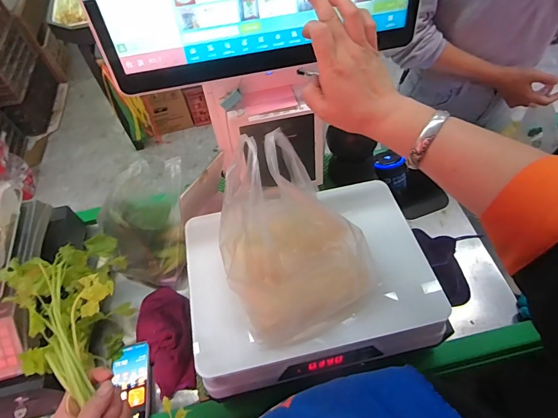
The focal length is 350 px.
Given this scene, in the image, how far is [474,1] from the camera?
0.716 m

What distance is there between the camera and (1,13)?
2077 millimetres

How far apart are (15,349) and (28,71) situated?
2.330m

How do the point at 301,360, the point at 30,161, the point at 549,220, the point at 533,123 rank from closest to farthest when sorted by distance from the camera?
the point at 549,220 → the point at 301,360 → the point at 533,123 → the point at 30,161

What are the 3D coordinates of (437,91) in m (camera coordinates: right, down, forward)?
(0.393, -0.291, 0.879)

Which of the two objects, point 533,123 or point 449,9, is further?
point 533,123

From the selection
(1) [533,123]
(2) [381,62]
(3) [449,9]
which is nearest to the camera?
(2) [381,62]

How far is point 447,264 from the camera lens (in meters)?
0.774

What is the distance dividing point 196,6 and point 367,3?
0.198 metres

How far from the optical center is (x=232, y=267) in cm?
44.8

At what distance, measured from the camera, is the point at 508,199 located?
1.004ft

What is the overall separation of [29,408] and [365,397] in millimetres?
649

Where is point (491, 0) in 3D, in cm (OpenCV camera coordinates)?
(42.5, -41.6, 70.9)

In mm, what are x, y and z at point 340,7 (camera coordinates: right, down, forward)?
(62, -206, 362)

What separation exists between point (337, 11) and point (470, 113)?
0.724m

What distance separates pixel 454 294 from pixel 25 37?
275.0cm

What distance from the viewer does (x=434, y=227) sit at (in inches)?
31.92

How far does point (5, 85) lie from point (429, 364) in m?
2.644

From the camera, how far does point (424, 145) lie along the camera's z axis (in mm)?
340

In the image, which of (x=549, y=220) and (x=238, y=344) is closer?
(x=549, y=220)

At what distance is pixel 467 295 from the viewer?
29.23 inches

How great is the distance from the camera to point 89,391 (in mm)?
375
